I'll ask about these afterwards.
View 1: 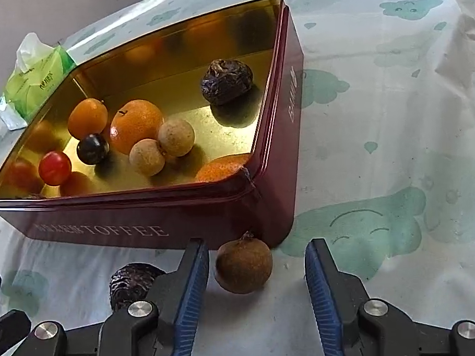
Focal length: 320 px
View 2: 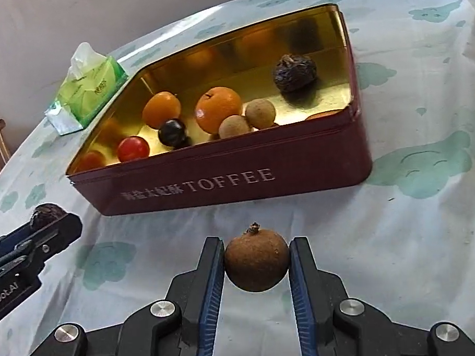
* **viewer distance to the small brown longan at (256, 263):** 10.8cm
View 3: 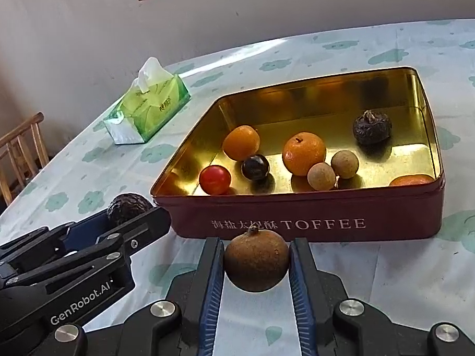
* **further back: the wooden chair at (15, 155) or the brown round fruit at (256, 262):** the wooden chair
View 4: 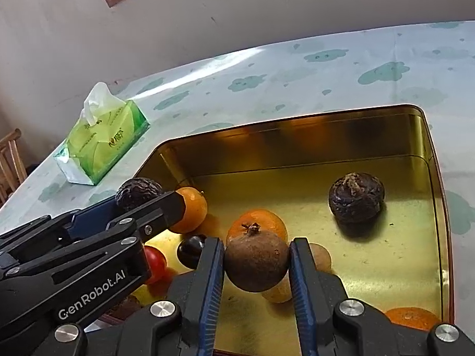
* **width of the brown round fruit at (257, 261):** 2.4cm
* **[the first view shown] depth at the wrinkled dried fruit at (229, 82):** 21.2cm
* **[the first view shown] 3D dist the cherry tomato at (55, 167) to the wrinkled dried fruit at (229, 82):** 15.8cm
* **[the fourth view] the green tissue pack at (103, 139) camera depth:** 40.6cm
